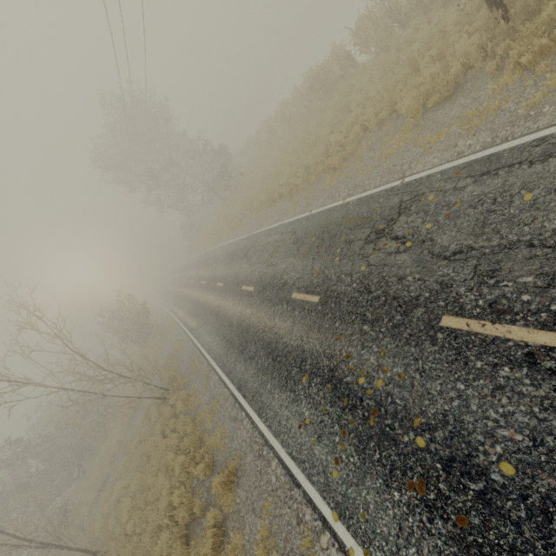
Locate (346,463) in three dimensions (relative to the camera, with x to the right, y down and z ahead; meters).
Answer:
(1.17, 3.17, 4.75)

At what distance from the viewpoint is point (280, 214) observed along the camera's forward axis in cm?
1502

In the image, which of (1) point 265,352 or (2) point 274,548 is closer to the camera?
(2) point 274,548

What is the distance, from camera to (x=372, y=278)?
6297 mm

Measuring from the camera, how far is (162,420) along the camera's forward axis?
13.4m

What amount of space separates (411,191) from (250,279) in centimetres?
802

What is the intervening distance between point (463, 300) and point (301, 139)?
17279 millimetres

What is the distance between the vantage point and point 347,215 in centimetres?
869

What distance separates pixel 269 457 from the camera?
6.64m

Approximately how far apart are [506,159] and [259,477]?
8465 mm

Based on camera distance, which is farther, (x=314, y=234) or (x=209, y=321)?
(x=209, y=321)

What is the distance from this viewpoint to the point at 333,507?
15.2 feet

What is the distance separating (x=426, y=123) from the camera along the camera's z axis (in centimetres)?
791

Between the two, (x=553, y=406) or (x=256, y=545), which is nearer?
(x=553, y=406)

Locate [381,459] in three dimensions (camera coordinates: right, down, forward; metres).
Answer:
(1.60, 2.79, 4.28)

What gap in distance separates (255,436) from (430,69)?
457 inches

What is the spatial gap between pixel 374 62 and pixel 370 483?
1667 centimetres

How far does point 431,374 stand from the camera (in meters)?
4.23

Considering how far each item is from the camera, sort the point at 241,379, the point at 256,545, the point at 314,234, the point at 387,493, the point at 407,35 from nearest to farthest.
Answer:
the point at 387,493 → the point at 256,545 → the point at 241,379 → the point at 314,234 → the point at 407,35

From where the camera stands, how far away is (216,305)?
15.7m

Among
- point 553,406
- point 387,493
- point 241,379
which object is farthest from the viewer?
point 241,379

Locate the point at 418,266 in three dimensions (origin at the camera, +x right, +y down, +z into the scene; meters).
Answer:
(2.73, -0.23, 5.41)
